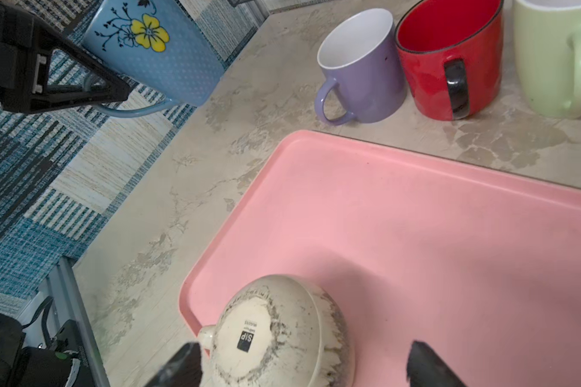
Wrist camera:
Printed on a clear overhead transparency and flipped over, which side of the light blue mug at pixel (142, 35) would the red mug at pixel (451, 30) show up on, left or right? left
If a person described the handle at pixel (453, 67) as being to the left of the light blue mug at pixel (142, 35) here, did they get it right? no
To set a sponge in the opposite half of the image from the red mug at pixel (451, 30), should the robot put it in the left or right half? left
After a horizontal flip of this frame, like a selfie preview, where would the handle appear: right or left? left
